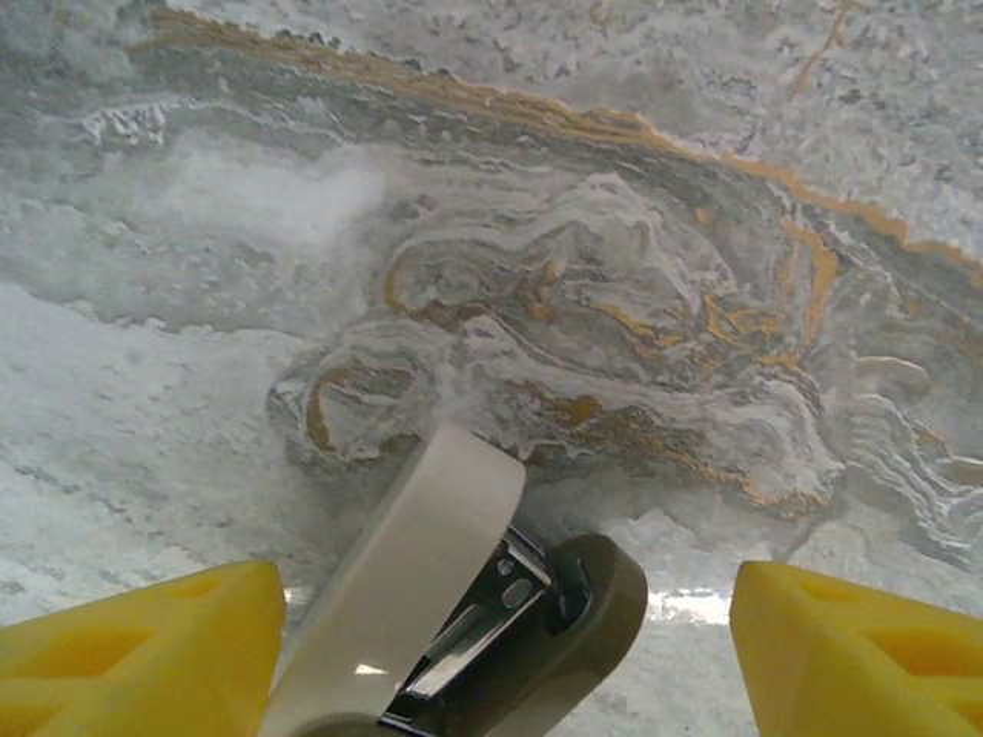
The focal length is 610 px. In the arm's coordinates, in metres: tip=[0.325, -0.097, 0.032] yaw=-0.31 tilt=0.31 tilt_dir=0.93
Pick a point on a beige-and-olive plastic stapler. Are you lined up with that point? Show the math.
Beige-and-olive plastic stapler: pixel (449, 628)
Going straight down, the gripper lands at: (506, 593)
Gap right in the image ≈ -0.010 m
Gap up in the image ≈ -0.005 m
Image right, in the arm's axes = (cos(yaw), sin(yaw)) = (cos(-0.31), sin(-0.31)) = (0.952, -0.305)
Image up, in the arm's axes = (-sin(yaw), cos(yaw)) = (0.305, 0.952)
Move = gap right * image right + gap up * image up = -0.010 * (0.952, -0.305) + (-0.005) * (0.305, 0.952) = (-0.011, -0.002) m
New position = tip + move = (0.325, -0.097) + (-0.011, -0.002) = (0.314, -0.099) m
Length of the move = sqrt((-0.011)^2 + (-0.002)^2) = 0.011 m
Lined up (within 0.02 m)? 0.011 < 0.02, so yes
